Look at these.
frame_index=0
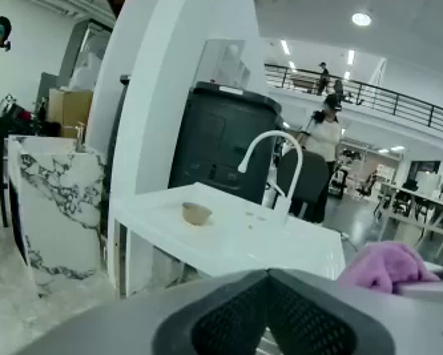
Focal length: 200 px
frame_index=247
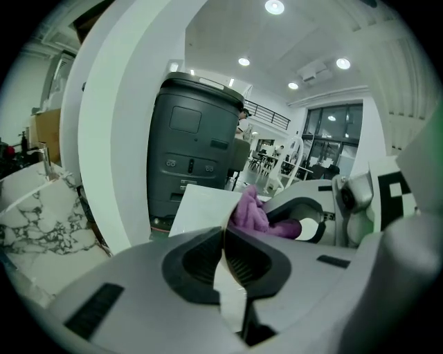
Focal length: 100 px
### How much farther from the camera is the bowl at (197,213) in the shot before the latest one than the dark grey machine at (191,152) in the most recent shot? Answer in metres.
0.13 m

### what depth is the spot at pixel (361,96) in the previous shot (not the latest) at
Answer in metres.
Around 4.84 m

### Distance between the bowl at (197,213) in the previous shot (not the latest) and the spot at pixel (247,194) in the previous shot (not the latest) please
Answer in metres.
Around 0.48 m

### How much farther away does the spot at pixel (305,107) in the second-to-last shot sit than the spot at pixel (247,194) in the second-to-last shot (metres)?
Around 4.15 m

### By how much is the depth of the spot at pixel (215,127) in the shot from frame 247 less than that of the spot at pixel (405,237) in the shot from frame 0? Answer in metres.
1.07 m

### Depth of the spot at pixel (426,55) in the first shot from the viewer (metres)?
Around 2.98 m

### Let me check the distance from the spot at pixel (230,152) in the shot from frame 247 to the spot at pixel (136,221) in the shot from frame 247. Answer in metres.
Around 0.67 m

